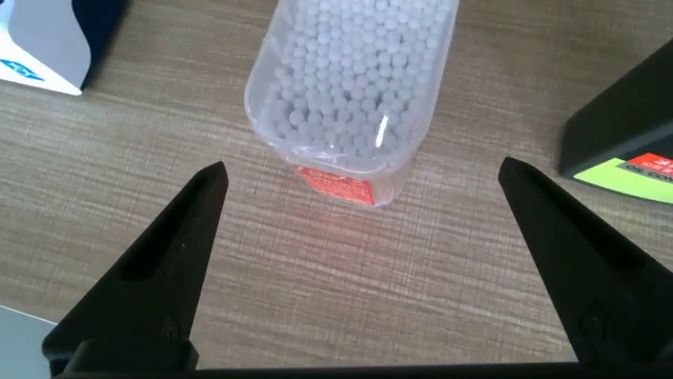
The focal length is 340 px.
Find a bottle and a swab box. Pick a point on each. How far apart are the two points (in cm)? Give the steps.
Bottle: pixel (620, 137), depth ≈ 12.8 cm
Swab box: pixel (352, 105), depth ≈ 10.8 cm
Gap across the image ≈ 10.5 cm
Depth gap = 12.8 - 10.8 = 2.0 cm
Distance = sqrt(gap across the image^2 + depth gap^2) = sqrt(10.5^2 + 2.0^2) = 10.7 cm
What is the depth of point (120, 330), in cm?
6.3
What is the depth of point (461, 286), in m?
0.161
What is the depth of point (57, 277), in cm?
18.3
